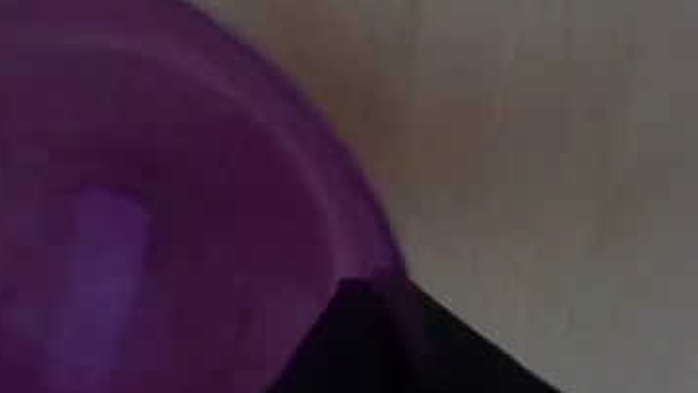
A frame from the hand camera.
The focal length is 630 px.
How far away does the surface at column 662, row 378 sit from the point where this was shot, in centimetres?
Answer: I'd say 14.5 centimetres.
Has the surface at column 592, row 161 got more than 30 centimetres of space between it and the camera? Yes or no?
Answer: no
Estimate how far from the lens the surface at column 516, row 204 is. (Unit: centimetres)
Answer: That's 12.5 centimetres.
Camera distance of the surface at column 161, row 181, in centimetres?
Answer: 11.7 centimetres, roughly.
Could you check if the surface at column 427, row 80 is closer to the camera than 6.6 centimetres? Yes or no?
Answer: no
